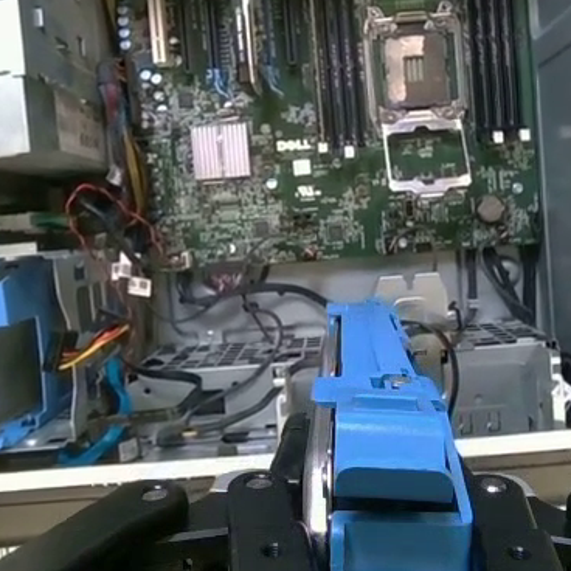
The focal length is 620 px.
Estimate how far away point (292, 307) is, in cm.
50.7
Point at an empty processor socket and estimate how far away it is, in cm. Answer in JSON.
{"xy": [416, 65], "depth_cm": 48.3}
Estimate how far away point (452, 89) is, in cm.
48.4
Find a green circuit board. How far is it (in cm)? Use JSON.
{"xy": [331, 109], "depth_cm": 48.4}
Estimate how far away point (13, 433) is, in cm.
37.8
